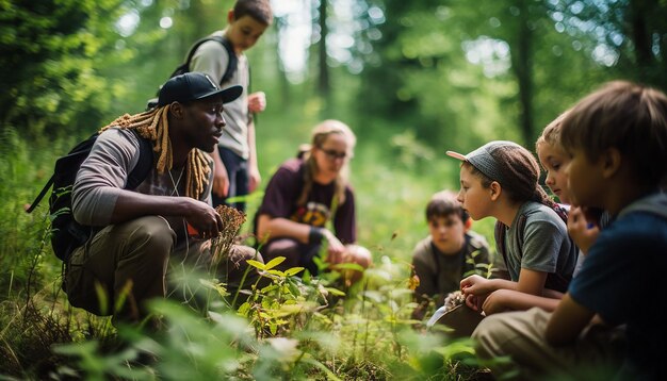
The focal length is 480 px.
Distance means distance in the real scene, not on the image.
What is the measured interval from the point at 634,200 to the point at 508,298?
2.15ft

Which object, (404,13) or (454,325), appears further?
(404,13)

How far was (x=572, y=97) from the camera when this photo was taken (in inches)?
282

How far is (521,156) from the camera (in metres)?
2.47

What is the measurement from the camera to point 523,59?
877 centimetres

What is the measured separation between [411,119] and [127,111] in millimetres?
11073

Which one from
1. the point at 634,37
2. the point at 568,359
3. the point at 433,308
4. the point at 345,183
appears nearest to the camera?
the point at 568,359

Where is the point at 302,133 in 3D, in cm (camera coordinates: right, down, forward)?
(-84, -152, 1293)

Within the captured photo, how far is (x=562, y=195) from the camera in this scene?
7.85 ft

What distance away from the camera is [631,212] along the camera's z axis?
1602mm

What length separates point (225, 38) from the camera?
11.6 ft

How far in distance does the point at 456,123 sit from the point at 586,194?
1366cm

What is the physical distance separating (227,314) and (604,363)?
131 centimetres

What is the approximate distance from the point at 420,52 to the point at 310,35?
7616 mm

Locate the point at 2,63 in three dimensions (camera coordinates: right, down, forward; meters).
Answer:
(-2.72, -1.05, 3.98)

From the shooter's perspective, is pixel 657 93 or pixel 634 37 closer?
pixel 657 93

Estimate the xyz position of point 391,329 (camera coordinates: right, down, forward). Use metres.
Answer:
(0.31, 0.75, 2.62)

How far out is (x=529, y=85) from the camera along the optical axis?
29.2 feet

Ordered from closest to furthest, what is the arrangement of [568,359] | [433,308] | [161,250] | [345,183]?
[568,359] < [161,250] < [433,308] < [345,183]

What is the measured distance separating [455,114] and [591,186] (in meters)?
13.5

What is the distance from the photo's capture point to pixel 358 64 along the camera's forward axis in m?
19.4

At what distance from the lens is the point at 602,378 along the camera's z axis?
1525mm

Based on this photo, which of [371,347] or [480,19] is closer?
[371,347]
